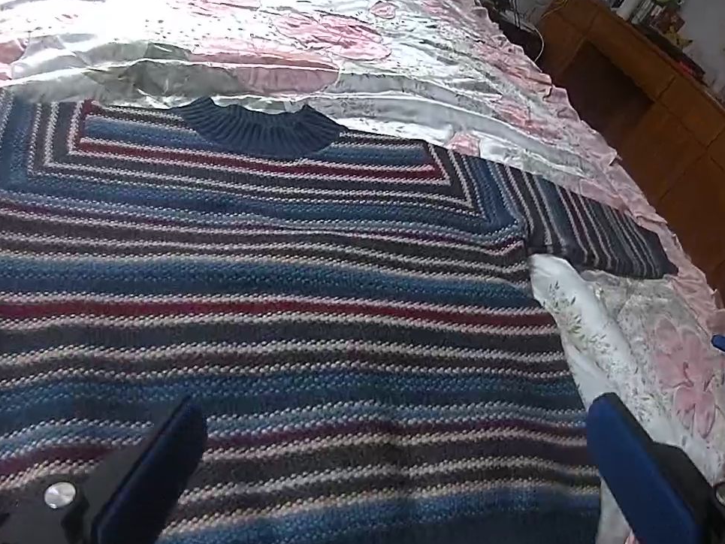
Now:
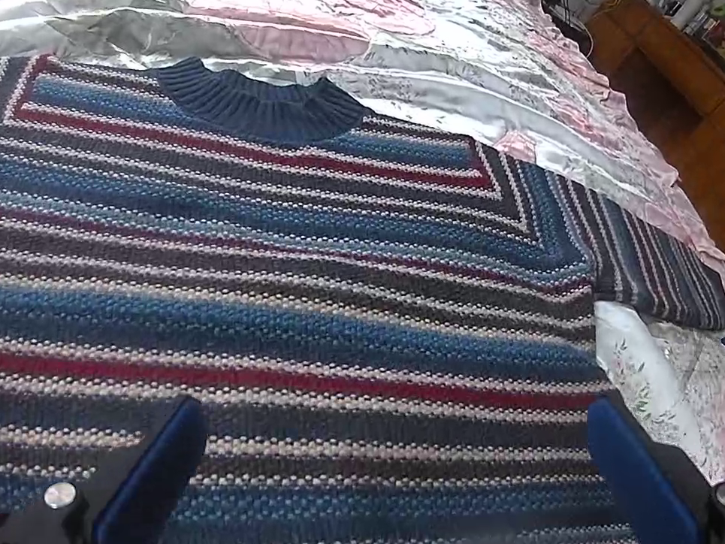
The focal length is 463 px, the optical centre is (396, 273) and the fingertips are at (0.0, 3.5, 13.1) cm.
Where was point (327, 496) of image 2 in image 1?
[341, 374]
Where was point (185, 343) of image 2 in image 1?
[237, 288]
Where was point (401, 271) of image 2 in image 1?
[377, 238]
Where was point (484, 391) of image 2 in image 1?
[443, 313]
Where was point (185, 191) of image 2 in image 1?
[219, 195]
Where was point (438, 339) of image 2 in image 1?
[407, 280]
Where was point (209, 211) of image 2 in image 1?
[238, 207]
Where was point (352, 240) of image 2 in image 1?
[341, 220]
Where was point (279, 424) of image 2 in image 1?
[306, 332]
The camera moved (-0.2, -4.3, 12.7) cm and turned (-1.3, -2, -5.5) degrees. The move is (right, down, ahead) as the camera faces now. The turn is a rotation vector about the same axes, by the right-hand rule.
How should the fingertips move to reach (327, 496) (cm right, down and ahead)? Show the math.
Same point in image 1: (341, 374)
Lens distortion: too large to triangulate
Depth by eye ≈ 19.5 cm
Right of the camera ≈ -3.2 cm
Down from the camera ≈ 10.3 cm
From the fingertips = (right, down, depth) - fingertips = (-3.2, 10.3, 19.5) - (0.0, 3.5, 13.1) = (-3.2, 6.8, 6.4) cm
Is that point where the fingertips would close? no
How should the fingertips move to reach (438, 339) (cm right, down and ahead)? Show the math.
Same point in image 1: (407, 280)
Lens distortion: small
Without the rotation = (407, 280) rotated by (1.3, 2, 5.5) degrees = (423, 271)
Shift in y = 271 - 339 = -68 px
Pixels from centre = 271 - 273 = -2 px
Depth = (focal length * move down - pixels from centre * move ahead) / shift = (463 * (-4.3) - (-2) * 12.7) / (-68) = (-1990.9 - (-25.4)) / (-68) = -1965.5 / (-68) = 28.9 cm
Right of the camera = (x - centre x) * depth / focal length = (438 - 396) * 28.9 / 463 = 2.6 cm
Down from the camera = (y - centre y) * depth / focal length = (339 - 273) * 28.9 / 463 = 4.1 cm
From the fingertips = (right, down, depth) - fingertips = (2.6, 4.1, 28.9) - (0.0, 3.5, 13.1) = (2.6, 0.6, 15.8) cm
Is that point where the fingertips would close? no
